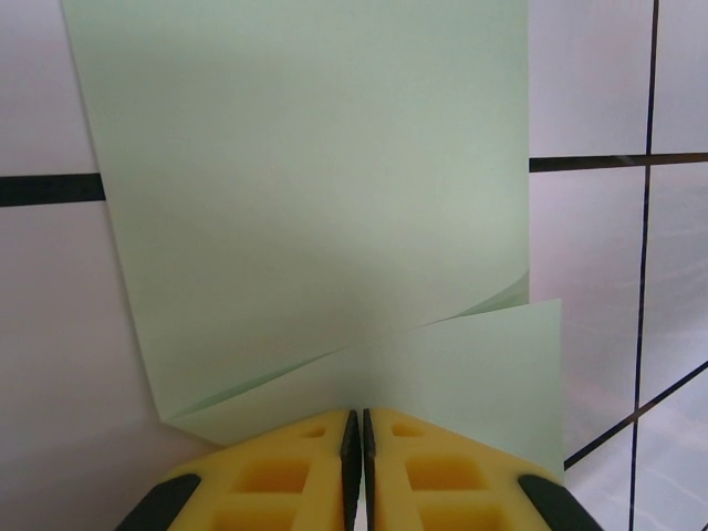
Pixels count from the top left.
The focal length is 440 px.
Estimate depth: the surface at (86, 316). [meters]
Looks like 0.065 meters.
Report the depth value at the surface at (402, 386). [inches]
The surface at (402, 386) sits about 4.0 inches away.
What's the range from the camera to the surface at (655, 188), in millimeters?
Around 162 millimeters.
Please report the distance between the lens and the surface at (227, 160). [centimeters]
Close to 7.4 centimeters.
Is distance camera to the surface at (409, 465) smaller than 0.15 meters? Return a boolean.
True
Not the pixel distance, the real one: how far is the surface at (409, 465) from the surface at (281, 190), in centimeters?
Looks like 5.1 centimeters.
